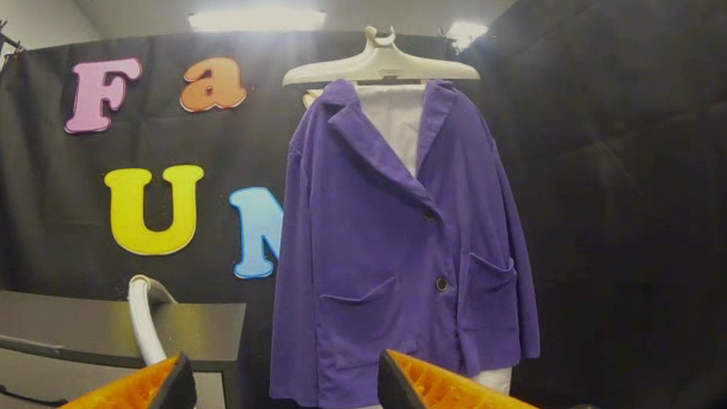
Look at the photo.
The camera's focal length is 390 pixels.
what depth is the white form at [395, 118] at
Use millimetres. 669 millimeters.
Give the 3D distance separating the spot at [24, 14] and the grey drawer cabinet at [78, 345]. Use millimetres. 2285 millimeters.
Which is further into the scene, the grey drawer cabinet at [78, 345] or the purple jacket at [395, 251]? The purple jacket.
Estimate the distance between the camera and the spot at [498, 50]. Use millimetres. 1296 millimeters.
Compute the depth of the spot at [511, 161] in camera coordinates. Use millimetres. 1264 millimeters.
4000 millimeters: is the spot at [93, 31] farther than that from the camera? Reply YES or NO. NO.
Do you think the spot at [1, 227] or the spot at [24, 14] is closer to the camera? The spot at [1, 227].
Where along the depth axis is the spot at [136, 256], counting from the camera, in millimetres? 988 millimeters.
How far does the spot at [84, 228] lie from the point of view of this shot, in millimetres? 944 millimeters.
